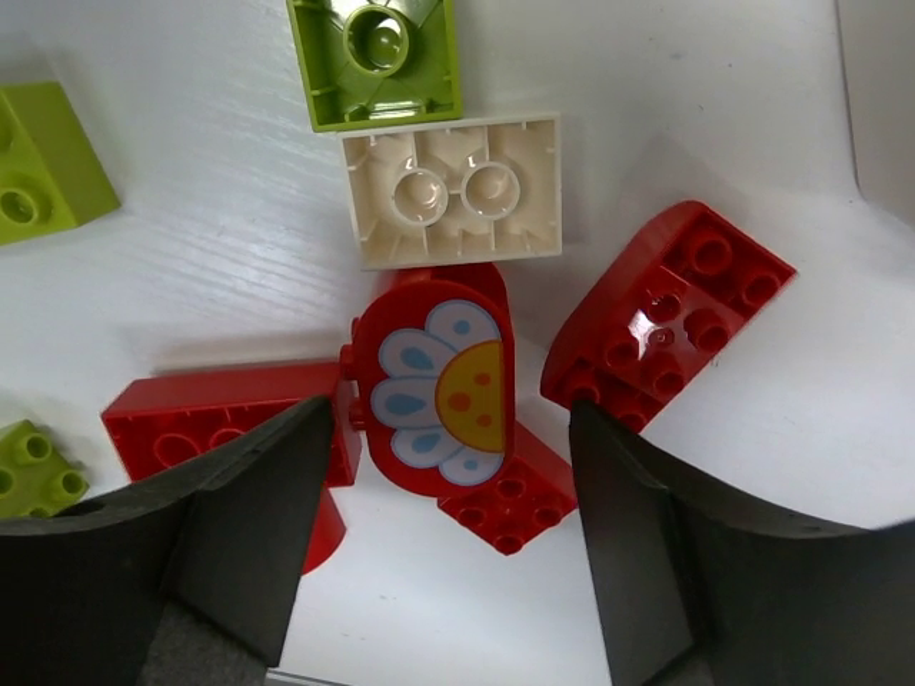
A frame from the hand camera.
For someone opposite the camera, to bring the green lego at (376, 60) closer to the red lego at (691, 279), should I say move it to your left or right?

left

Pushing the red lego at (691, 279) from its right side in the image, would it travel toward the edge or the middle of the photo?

the middle

